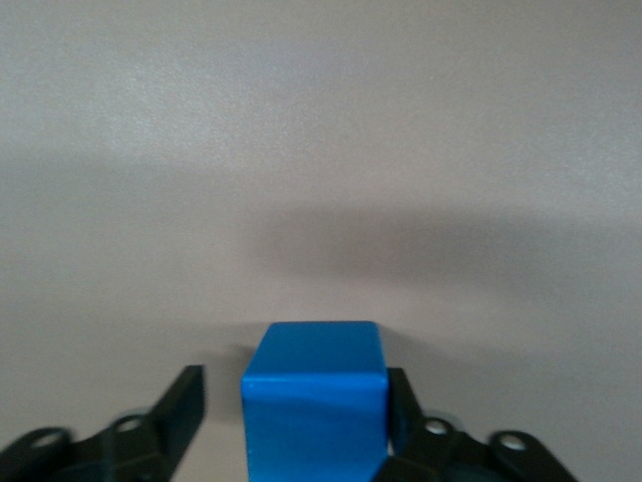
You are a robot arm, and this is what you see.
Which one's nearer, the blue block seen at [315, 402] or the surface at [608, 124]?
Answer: blue block seen at [315, 402]
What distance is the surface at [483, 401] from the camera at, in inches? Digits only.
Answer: 6.8
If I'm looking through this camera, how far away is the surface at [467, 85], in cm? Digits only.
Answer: 15.1
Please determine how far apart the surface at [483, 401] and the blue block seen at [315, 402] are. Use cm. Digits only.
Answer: 8.8
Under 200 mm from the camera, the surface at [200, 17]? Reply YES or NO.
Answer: YES
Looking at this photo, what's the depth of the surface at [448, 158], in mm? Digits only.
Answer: 156
